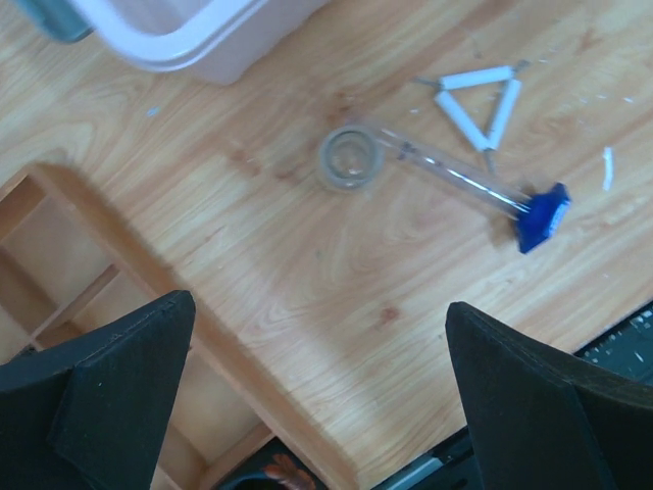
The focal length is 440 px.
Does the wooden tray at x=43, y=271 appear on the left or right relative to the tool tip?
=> Left.
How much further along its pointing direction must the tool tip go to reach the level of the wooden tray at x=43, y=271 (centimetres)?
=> Around 12.7 cm.
